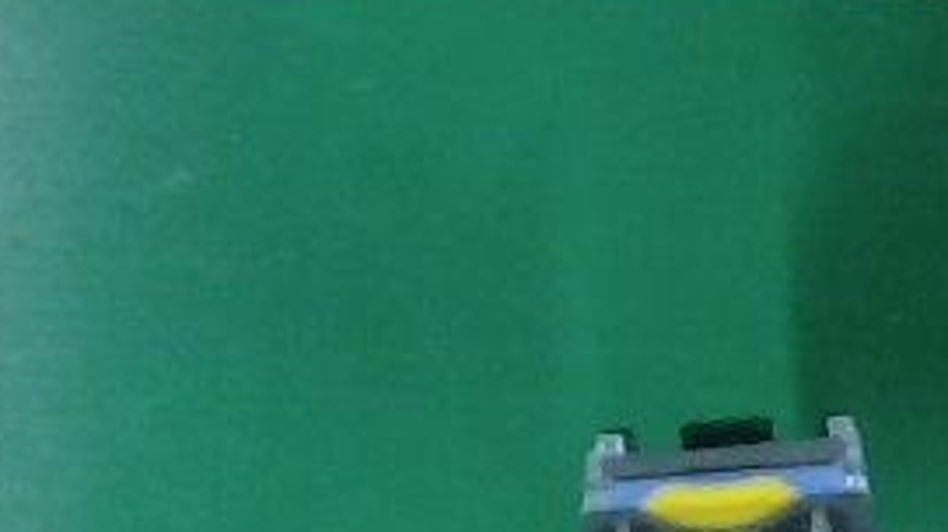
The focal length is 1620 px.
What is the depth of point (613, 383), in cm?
23.1
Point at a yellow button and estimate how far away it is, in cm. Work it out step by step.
Location: (704, 509)
Opposite edges: (649, 512), (799, 500)
Size in the image = sqrt((799 - 649)^2 + (512 - 500)^2) = 150 px
Actual size: about 1.4 cm
Distance = focal length * actual size / size in the image = 1620 * 1.4 / 150 = 15.1 cm
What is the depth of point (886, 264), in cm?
23.1
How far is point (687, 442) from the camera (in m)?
0.174
